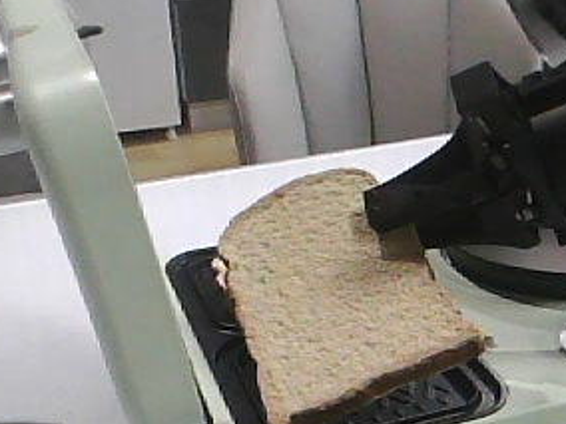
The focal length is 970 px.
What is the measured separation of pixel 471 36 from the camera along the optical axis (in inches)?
57.42

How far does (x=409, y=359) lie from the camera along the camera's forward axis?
17.27 inches

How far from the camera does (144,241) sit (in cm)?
37.3

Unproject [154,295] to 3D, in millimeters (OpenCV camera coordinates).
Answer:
(-49, 32, 381)

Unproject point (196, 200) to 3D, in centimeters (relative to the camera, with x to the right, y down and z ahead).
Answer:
(-7.8, -1.0, 90.0)

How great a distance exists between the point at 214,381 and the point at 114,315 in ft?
0.455

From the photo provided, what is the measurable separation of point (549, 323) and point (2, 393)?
337mm

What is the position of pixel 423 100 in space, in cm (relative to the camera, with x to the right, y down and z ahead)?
(21.5, -17.0, 149.4)

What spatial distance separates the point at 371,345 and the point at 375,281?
0.036 meters

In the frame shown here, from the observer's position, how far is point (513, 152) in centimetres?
43.8

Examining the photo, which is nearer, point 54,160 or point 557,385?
point 54,160

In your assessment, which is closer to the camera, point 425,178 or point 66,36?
point 66,36

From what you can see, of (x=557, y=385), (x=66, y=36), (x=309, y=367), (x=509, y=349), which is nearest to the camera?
(x=66, y=36)

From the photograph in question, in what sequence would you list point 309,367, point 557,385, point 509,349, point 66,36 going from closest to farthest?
point 66,36, point 309,367, point 557,385, point 509,349

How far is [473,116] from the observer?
43.5 cm

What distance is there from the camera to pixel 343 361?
1.472 ft

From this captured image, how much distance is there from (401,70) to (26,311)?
0.899 meters

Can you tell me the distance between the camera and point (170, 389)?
0.400 meters

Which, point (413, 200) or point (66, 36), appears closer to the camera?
point (66, 36)

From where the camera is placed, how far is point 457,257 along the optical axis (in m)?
0.599

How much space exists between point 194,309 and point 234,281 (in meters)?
0.088

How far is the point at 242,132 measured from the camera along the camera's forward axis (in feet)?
4.461

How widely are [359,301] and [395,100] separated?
1063 mm
